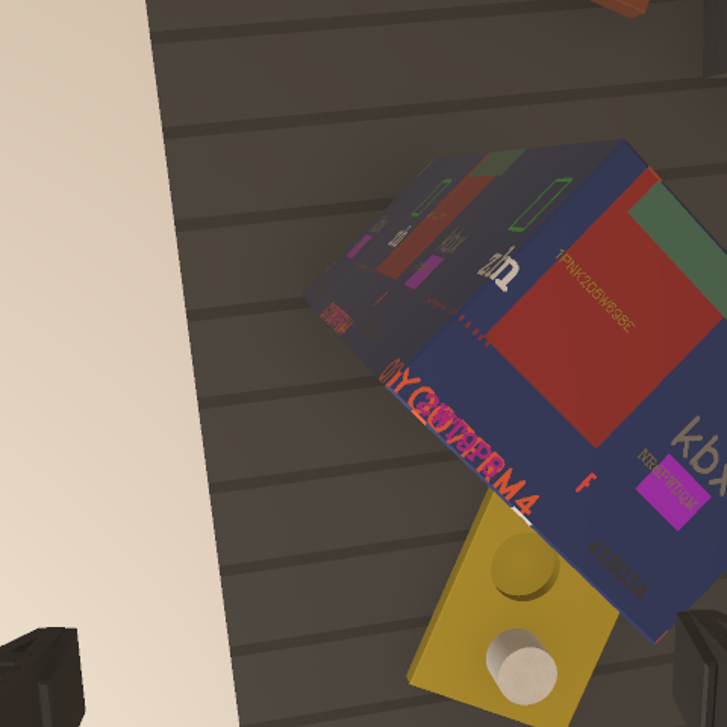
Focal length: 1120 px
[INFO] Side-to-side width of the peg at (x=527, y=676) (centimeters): 2.6
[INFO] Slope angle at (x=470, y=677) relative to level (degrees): 0
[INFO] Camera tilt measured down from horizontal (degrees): 78
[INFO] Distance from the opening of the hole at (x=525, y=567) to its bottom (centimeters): 0.7
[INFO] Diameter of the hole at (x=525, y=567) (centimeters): 3.2
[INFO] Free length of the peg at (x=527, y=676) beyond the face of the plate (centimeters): 2.1
